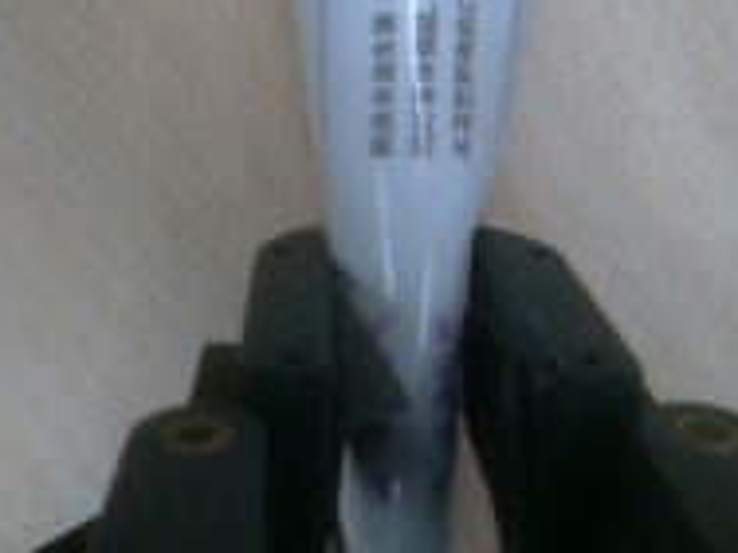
[INFO] pixel of the glossy tube: (414, 64)
[INFO] depth at pixel (598, 249): 4.9 in.
[INFO] how much farther pixel (25, 166) is than pixel (386, 276): 1.6 in.
